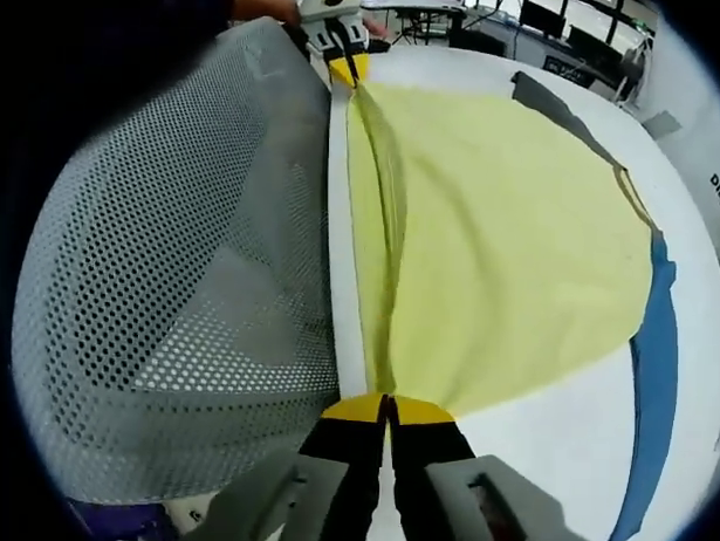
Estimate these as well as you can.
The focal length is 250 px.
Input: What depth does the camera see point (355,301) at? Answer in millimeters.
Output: 164 millimeters
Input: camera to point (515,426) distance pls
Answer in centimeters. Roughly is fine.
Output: 11 centimeters
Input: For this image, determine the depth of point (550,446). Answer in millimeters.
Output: 100 millimeters
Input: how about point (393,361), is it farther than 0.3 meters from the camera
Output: No
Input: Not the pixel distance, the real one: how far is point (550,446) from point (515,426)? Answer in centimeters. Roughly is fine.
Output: 4 centimeters
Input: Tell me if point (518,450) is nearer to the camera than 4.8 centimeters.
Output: No
